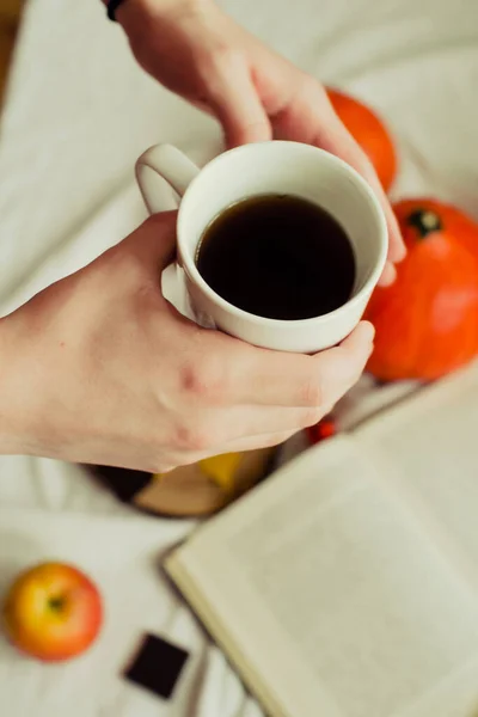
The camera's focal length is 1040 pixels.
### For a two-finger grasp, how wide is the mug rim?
77 millimeters

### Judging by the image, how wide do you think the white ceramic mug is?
82 millimeters

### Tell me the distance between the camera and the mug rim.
375 millimeters

